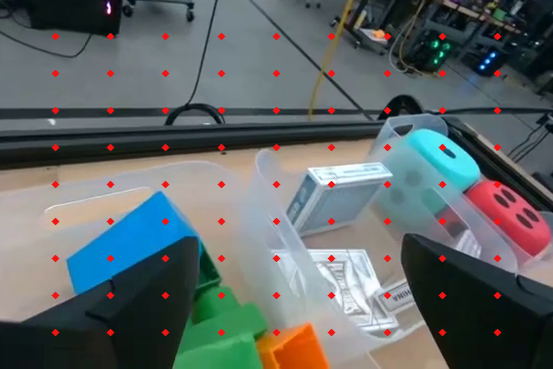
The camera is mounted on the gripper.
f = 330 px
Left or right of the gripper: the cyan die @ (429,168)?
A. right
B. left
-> A. right
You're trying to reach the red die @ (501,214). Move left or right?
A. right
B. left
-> A. right
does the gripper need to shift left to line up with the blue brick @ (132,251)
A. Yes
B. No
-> A. Yes
